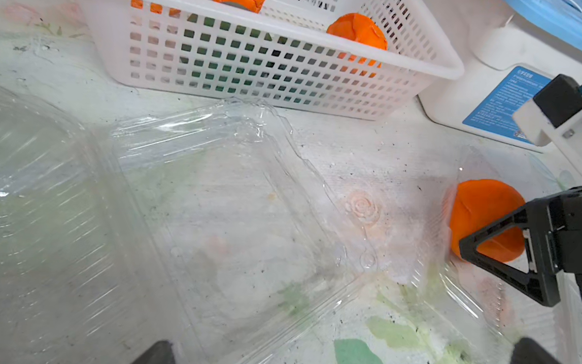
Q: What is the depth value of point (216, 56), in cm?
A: 27.8 centimeters.
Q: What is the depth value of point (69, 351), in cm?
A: 19.3 centimeters.
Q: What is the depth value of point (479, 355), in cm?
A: 26.1 centimeters.
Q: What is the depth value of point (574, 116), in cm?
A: 21.6 centimeters.
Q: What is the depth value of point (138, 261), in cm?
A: 22.6 centimeters.
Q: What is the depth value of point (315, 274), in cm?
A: 25.7 centimeters.
